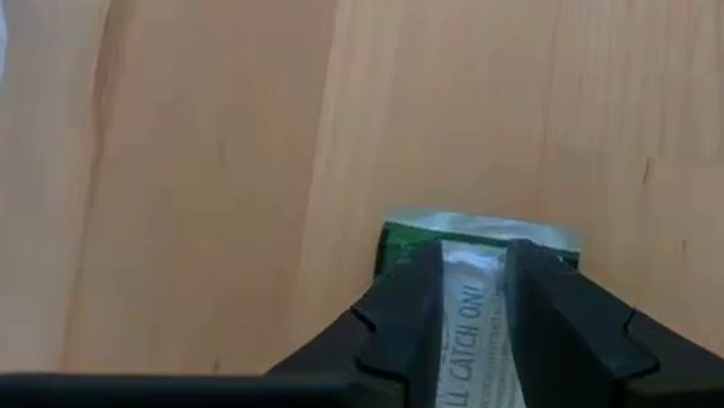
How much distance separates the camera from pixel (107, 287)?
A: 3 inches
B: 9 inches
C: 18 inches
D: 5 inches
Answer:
D
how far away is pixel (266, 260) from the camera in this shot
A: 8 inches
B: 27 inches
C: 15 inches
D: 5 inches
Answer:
D
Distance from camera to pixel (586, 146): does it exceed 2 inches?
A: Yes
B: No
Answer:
A
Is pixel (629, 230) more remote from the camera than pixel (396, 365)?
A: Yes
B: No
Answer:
A
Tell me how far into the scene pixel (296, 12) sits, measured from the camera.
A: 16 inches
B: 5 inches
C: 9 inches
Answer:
B
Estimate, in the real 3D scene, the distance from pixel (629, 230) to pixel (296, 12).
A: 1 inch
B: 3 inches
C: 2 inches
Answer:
B
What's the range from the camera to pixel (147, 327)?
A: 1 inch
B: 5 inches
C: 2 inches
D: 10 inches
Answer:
B
